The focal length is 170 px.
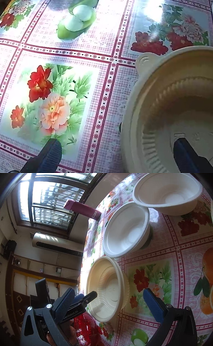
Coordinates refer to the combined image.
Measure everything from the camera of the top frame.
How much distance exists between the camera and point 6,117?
6.43 inches

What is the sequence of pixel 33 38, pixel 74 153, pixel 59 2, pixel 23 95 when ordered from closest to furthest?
pixel 74 153
pixel 23 95
pixel 33 38
pixel 59 2

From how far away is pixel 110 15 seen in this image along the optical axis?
200 mm

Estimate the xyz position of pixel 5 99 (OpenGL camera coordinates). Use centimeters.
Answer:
(-11.8, -1.4, -17.0)

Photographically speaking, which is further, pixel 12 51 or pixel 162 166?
pixel 12 51

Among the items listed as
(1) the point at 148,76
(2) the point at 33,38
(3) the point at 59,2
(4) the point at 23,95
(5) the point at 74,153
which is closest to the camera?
(1) the point at 148,76

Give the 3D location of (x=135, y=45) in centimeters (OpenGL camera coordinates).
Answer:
(3.2, 4.6, -18.1)

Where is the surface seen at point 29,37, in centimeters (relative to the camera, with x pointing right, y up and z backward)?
(-10.0, 6.4, -19.7)

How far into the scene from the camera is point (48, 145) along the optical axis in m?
0.101

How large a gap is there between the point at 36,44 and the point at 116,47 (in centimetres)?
9.9

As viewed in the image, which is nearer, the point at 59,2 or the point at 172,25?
the point at 172,25

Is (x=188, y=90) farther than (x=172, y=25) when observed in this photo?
No

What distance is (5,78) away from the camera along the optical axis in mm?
178

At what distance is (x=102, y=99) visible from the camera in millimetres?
163

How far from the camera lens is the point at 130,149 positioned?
10.2cm

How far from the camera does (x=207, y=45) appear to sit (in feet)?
0.570

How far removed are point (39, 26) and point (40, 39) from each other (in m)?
0.024

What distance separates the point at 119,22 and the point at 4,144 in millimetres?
194

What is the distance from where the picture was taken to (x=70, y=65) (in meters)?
0.178

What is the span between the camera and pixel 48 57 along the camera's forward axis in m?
0.186

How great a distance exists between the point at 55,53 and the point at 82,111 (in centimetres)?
7.8

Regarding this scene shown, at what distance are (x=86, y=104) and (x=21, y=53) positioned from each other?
0.107 m

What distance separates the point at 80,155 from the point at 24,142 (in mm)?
62
